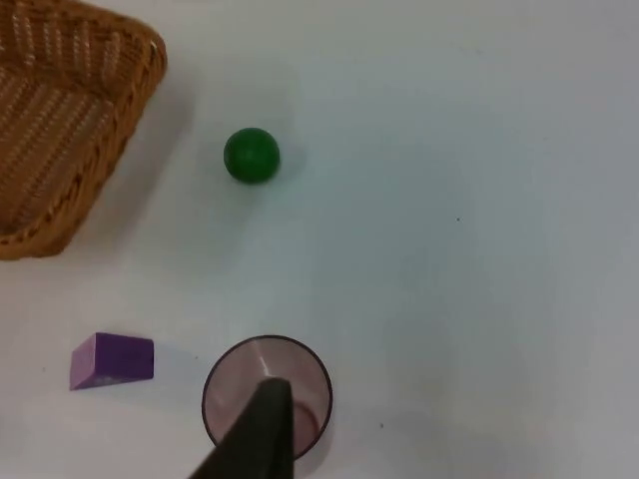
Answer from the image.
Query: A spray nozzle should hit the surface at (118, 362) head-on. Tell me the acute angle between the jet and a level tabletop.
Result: 41 degrees.
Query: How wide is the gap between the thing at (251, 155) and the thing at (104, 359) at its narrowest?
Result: 0.141 metres.
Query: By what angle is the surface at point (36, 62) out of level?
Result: 78 degrees.
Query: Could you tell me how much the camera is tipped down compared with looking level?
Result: 61 degrees.
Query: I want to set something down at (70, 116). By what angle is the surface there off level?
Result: 6 degrees.
